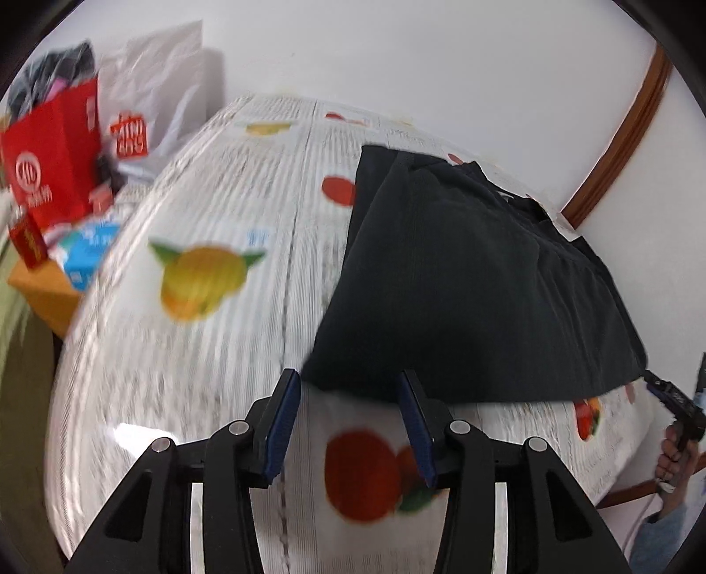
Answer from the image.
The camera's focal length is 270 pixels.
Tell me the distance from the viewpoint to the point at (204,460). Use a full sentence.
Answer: The distance between the lens and the point at (204,460) is 6 centimetres.
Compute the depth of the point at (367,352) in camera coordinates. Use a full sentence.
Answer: From the lens, the point at (367,352) is about 14 centimetres away.
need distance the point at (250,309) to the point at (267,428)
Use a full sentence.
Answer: The distance of the point at (250,309) from the point at (267,428) is about 9 centimetres.
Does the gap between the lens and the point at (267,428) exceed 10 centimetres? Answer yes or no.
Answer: no
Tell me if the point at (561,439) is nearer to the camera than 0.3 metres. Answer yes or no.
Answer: yes
